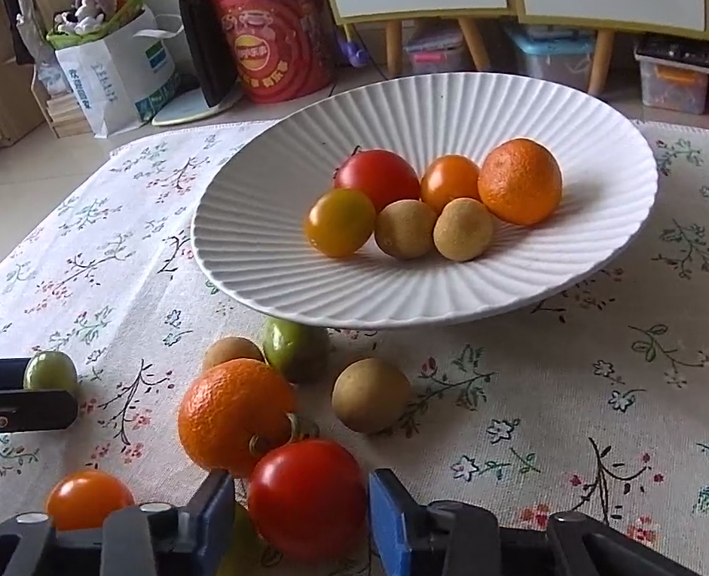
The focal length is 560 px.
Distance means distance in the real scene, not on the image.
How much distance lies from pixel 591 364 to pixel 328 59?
1257mm

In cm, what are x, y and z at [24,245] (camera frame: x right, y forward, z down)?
(-24.8, 37.3, -3.8)

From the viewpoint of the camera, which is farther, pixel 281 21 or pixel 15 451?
pixel 281 21

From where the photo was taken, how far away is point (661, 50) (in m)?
0.882

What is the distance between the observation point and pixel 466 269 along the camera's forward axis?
0.215 m

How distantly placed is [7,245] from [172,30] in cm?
73.2

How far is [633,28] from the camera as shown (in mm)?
863

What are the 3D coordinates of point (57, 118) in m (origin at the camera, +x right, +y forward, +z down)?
(-0.938, 1.580, -0.575)

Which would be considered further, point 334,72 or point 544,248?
point 334,72

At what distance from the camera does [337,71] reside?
131.4 centimetres

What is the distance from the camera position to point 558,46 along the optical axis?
98.4cm

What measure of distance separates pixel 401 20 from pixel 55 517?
3.650ft

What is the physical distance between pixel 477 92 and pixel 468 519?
25.7 centimetres

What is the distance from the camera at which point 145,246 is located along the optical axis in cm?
31.7

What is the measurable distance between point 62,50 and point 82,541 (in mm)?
1583

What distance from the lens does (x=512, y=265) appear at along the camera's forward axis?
20.1 cm

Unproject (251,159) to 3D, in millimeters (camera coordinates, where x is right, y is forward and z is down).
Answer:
(-52, 283, -67)

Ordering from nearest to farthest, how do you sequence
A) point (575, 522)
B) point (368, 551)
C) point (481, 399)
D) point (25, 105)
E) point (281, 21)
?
point (575, 522), point (368, 551), point (481, 399), point (281, 21), point (25, 105)

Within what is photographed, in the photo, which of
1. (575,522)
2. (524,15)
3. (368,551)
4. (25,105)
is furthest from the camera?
(25,105)

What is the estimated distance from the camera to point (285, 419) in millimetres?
171

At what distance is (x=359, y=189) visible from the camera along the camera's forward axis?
0.248 m

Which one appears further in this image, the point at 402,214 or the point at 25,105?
the point at 25,105

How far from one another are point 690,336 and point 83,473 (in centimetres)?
23.0
